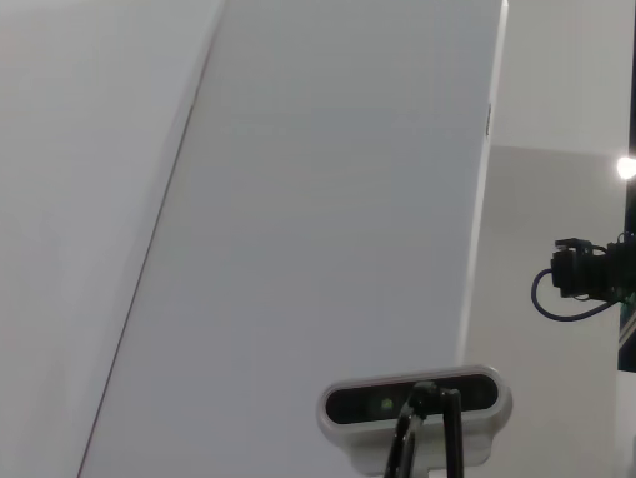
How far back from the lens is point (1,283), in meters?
0.683 meters
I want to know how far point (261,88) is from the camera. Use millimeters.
1028 millimeters
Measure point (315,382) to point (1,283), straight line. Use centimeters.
35.3 centimeters
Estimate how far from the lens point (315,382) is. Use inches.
33.8 inches
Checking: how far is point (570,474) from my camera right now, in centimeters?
177.0 centimeters
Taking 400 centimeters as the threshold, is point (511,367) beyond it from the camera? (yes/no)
No
